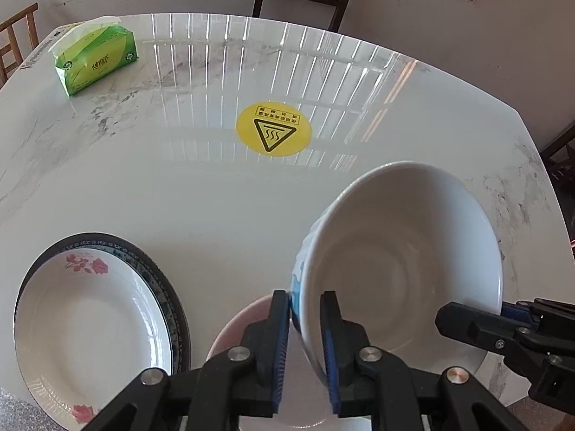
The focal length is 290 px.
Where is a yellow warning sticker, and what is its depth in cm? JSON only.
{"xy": [273, 129], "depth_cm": 35.4}
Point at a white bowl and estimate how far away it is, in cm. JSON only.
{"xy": [404, 244], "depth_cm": 16.0}
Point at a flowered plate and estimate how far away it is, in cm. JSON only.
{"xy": [98, 315], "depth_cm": 20.3}
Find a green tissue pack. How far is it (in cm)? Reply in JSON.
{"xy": [93, 49], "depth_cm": 28.0}
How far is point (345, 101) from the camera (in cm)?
41.4
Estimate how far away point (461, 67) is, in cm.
110.7
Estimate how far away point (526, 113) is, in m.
1.314
